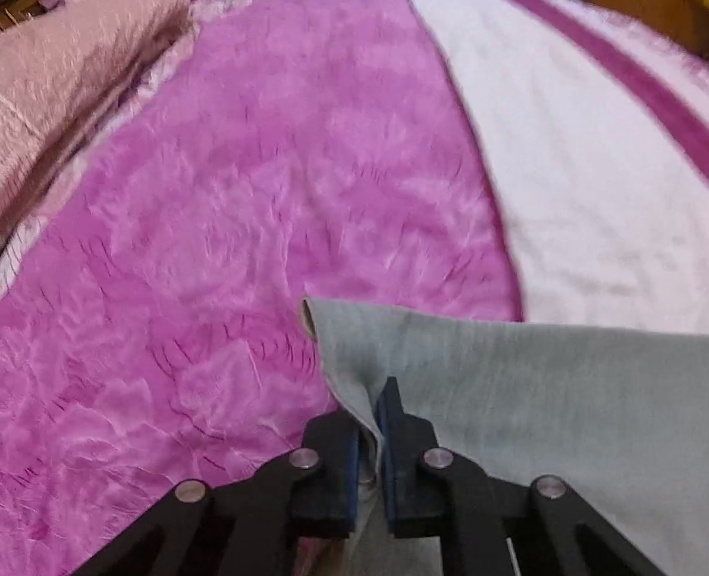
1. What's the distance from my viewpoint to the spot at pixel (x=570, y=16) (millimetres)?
616 millimetres
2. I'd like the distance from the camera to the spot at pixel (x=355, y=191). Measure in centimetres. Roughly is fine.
24 centimetres
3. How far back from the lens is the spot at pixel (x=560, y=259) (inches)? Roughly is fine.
8 inches
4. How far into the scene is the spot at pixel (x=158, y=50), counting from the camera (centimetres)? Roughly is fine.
47 centimetres
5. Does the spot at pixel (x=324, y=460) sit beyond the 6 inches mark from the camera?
No
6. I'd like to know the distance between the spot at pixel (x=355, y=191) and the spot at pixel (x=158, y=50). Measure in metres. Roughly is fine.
0.55 metres
